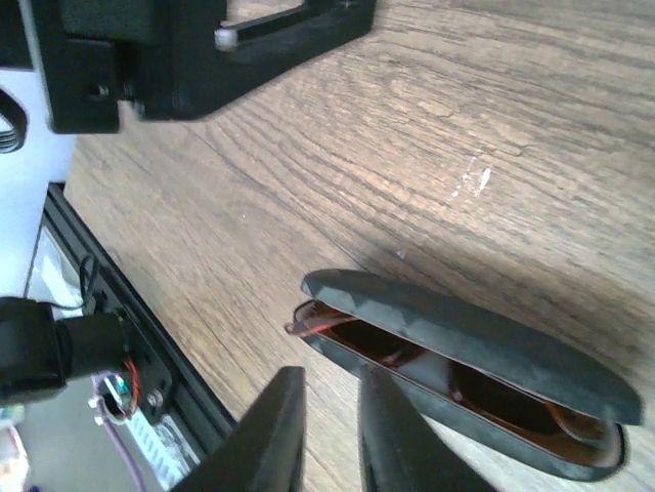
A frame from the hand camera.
What does the case measure across? [centimetres]
Answer:
My estimate is 5.6 centimeters.
